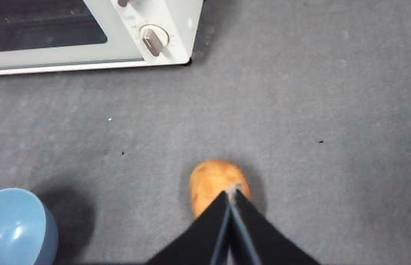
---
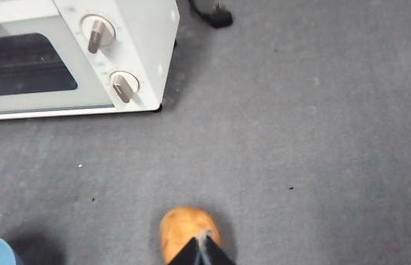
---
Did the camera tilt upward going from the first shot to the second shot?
yes
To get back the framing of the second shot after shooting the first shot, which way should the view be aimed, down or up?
up
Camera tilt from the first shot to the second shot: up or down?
up
